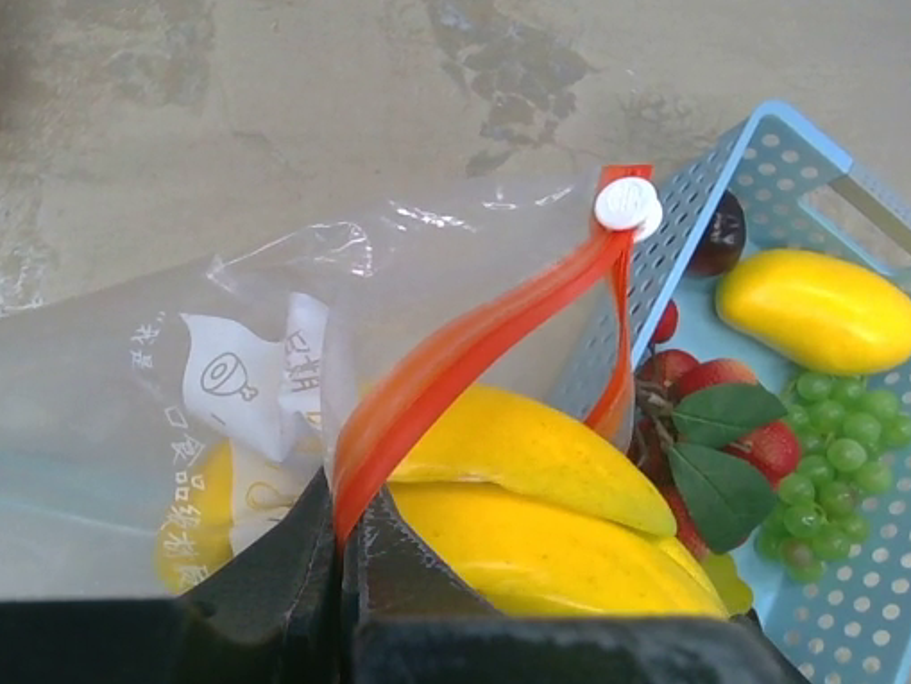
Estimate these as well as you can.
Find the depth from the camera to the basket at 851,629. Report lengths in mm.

368 mm

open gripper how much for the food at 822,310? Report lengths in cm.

6 cm

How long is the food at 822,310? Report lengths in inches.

4 in

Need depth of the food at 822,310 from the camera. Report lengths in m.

0.39 m

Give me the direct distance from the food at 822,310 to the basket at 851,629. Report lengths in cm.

17 cm

